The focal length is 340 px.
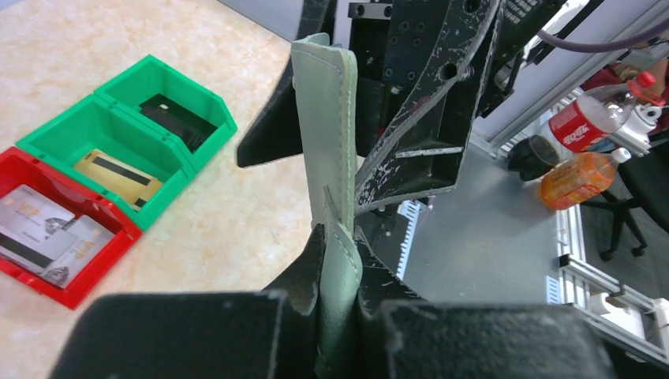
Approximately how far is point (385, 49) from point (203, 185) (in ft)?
1.506

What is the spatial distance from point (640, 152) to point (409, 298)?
1489 millimetres

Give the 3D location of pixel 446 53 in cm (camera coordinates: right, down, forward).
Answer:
(5.0, -6.3, 15.7)

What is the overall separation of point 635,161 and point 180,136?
253.4cm

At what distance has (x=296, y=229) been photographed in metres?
0.598

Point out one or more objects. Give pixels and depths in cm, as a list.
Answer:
- credit cards [42, 229]: 43.2 cm
- red bin [95, 264]: 42.3 cm

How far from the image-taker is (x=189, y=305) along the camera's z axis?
0.034 metres

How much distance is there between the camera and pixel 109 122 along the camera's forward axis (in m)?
0.516

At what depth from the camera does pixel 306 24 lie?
20.9cm

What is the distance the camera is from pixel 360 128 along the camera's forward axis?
224 mm

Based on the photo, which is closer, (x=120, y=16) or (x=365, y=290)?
(x=365, y=290)

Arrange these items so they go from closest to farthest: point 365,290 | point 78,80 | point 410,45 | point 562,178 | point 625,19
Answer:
point 365,290 → point 410,45 → point 78,80 → point 625,19 → point 562,178

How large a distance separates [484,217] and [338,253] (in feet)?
2.533

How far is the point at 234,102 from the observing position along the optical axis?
682 mm

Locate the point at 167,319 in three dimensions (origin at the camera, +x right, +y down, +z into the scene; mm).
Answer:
(-17, 13, 33)

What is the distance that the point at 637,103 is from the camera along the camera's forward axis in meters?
0.697

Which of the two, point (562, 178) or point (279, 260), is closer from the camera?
point (279, 260)

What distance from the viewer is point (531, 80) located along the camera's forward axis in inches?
30.46
